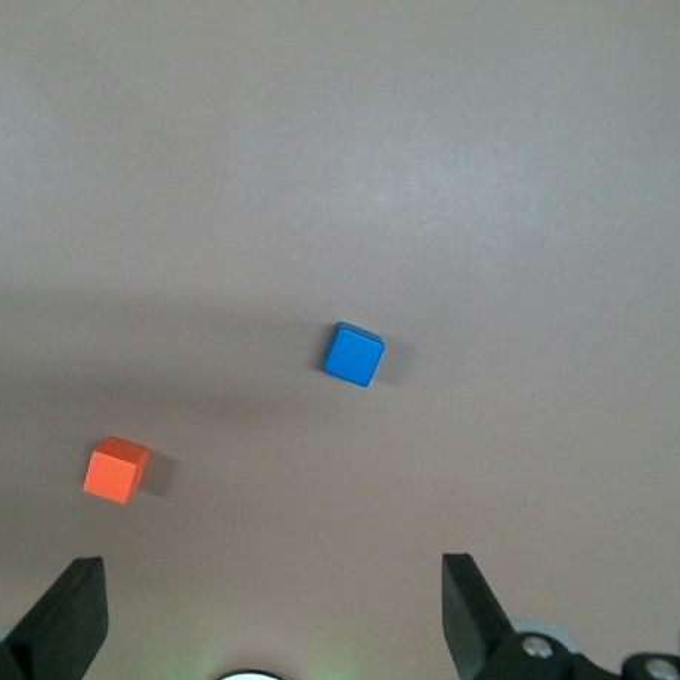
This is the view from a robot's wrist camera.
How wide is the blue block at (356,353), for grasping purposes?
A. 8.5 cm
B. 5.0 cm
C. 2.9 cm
B
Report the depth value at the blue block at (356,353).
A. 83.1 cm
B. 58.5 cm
B
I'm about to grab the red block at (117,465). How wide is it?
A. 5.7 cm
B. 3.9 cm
A
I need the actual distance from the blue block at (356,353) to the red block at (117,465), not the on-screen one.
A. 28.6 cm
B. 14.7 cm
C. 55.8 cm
A
